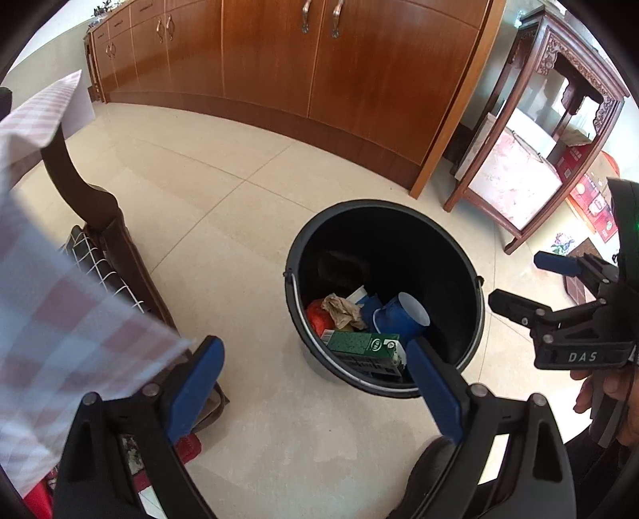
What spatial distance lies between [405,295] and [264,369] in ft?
0.91

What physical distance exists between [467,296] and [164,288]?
0.56 metres

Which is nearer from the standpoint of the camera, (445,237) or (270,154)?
(445,237)

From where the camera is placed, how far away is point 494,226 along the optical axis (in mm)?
708

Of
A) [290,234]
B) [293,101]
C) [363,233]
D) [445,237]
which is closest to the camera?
[445,237]

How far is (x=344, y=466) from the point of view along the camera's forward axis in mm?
336

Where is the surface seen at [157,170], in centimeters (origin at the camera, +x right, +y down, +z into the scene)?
(-51.6, -33.8, 64.0)

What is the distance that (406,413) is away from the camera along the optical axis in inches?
15.57

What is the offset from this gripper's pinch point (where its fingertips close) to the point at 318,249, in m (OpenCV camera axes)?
(0.008, -0.064, 0.176)

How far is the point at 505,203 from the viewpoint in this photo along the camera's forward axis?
56.0 centimetres

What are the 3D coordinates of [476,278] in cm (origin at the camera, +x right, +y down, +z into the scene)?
(21.0, 0.8, 26.3)

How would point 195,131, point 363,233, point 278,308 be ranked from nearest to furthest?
point 363,233
point 278,308
point 195,131

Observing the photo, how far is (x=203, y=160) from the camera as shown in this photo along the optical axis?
674 millimetres

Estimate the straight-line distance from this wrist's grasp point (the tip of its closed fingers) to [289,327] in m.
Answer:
0.34

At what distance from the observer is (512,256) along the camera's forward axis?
0.65m

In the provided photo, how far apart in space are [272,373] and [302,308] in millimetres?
250

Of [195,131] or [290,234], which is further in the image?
[195,131]

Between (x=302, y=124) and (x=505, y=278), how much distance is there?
0.83m

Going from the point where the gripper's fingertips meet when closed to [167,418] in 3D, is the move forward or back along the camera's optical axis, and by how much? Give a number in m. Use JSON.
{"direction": "back", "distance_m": 0.073}

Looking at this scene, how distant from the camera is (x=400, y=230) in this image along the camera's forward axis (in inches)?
12.98

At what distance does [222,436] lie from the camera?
33.9 cm

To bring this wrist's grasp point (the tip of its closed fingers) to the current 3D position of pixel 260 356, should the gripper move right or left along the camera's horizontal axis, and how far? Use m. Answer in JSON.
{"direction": "left", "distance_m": 0.095}

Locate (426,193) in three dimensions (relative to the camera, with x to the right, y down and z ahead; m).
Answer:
(0.380, -0.265, 0.722)

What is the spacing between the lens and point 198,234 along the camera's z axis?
1.754 ft

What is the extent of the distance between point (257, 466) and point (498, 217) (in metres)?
0.89

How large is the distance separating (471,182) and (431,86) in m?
0.32
